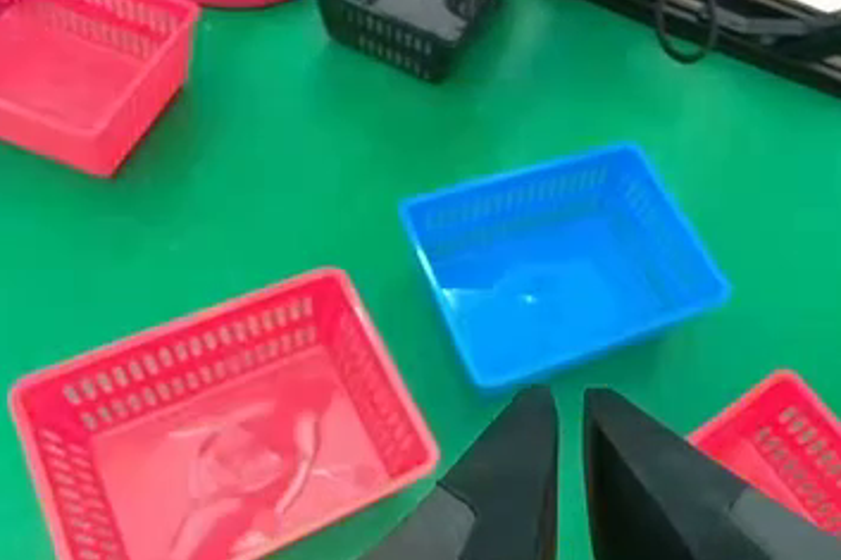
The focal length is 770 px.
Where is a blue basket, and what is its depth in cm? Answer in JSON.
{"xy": [565, 258], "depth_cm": 47.1}
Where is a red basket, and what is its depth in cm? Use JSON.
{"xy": [20, 39], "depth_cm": 47.4}
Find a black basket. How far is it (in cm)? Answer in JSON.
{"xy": [389, 25], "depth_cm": 48.6}
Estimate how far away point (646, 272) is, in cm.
46.3
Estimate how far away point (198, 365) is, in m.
0.37
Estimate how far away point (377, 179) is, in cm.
47.9
